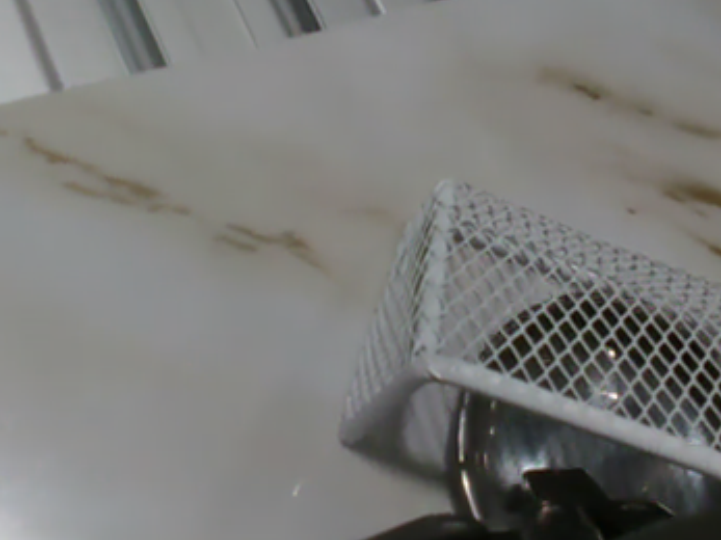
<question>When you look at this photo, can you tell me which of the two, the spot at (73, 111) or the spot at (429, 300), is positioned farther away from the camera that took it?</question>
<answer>the spot at (73, 111)</answer>
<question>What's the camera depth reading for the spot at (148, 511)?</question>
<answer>0.196 meters</answer>
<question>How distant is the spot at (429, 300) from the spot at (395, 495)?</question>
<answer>0.055 meters</answer>
